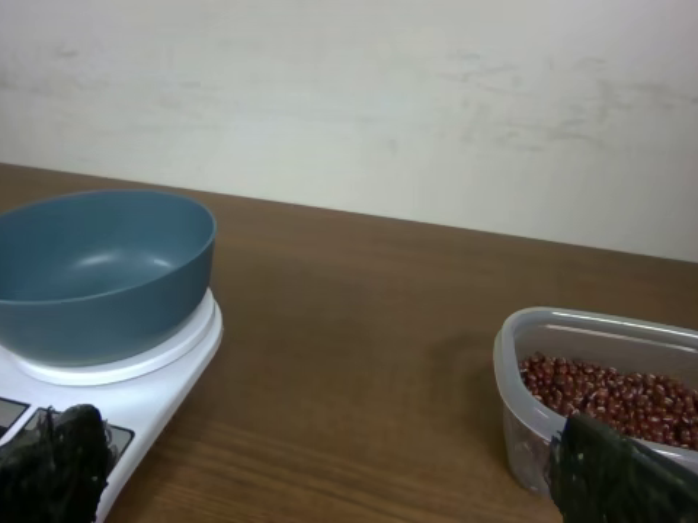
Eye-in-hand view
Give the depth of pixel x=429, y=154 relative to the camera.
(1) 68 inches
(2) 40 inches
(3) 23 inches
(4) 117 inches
(3)
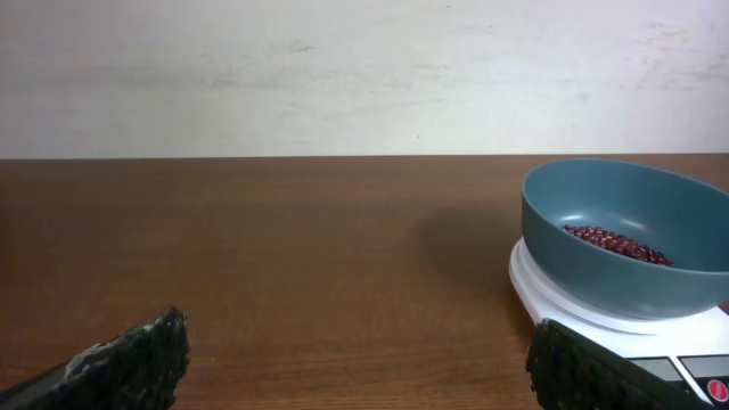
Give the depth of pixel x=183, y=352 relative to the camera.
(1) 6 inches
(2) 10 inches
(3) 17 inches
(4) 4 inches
(4)
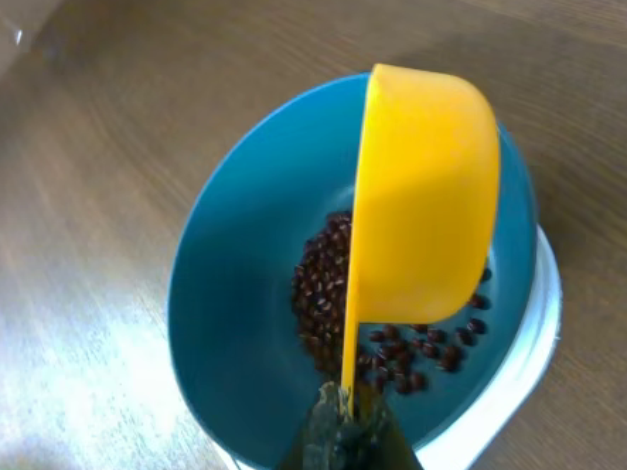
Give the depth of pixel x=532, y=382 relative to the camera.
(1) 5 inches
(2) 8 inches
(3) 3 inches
(2)
